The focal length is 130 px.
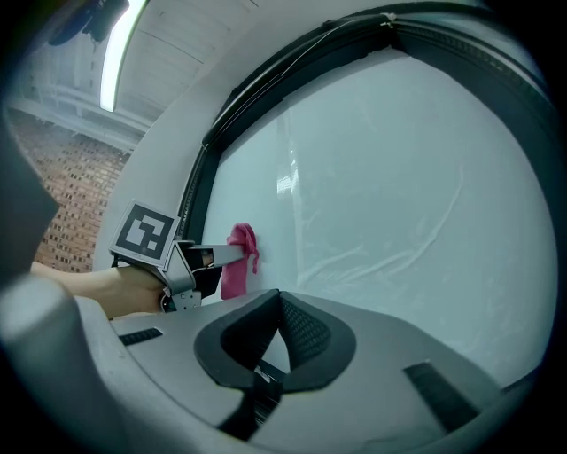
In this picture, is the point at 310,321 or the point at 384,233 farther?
the point at 384,233

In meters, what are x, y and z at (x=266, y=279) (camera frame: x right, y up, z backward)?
(-0.025, -0.095, -0.221)

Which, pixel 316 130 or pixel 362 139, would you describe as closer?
pixel 362 139

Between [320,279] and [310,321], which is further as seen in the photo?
[320,279]

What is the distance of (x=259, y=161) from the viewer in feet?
1.115

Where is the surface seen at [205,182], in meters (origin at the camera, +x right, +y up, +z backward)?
(-0.321, 0.181, -0.510)

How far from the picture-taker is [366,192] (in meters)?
0.155

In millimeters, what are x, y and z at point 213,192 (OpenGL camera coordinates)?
(-277, 131, -506)

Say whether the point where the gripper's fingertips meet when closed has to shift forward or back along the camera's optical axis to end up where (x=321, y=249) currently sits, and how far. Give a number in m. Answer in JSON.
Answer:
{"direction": "forward", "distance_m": 0.070}

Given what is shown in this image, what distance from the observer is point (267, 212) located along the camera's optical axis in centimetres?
26.3

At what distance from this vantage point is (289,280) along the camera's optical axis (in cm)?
19.4

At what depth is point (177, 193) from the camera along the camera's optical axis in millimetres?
476

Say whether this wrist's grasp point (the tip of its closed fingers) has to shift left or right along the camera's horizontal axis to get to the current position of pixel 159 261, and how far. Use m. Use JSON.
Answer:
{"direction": "left", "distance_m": 0.120}

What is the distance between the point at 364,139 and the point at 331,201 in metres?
0.118

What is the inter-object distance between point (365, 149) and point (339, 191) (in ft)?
0.265

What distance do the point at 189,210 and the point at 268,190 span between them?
35.4cm

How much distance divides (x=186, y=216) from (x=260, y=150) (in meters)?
0.347

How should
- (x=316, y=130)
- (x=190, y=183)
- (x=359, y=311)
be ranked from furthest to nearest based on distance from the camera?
(x=190, y=183), (x=316, y=130), (x=359, y=311)

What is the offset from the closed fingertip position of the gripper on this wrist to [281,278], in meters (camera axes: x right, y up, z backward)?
(0.008, -0.033, -0.097)

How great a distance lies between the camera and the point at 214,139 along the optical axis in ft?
1.651

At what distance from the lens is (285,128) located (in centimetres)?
30.9

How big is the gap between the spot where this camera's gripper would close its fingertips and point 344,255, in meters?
0.100

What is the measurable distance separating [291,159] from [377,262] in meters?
0.239

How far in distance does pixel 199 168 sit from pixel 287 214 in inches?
19.82

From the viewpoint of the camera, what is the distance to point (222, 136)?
1.618 ft

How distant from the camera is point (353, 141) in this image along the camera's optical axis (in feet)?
0.596

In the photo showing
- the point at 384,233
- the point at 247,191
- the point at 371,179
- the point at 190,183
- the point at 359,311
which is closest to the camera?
the point at 359,311
